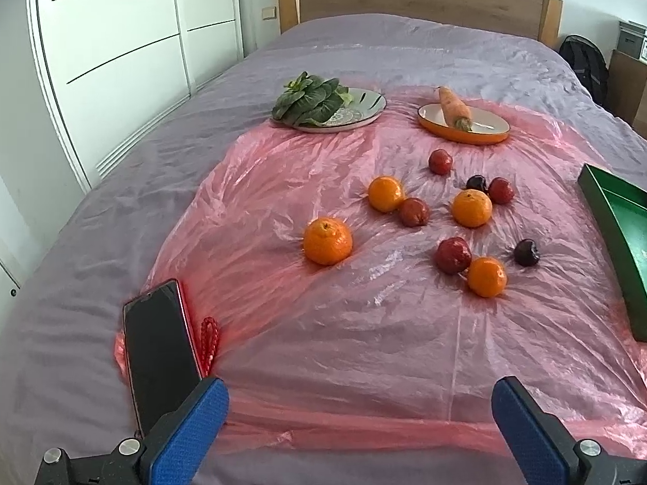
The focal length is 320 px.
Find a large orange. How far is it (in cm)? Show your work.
Location: (328, 240)
Edges: (303, 241), (352, 241)
Size in the image = 352 - 303 = 49 px
Physical size ≈ 4.4 cm
Depth = focal length * physical size / size in the image = 320 * 4.4 / 49 = 28.7 cm
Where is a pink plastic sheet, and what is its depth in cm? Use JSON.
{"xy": [377, 350], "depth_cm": 23.2}
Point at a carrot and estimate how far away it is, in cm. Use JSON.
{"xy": [454, 110], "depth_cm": 45.4}
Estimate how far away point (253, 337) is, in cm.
24.4
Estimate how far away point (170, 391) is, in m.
0.214
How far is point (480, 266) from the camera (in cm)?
26.3
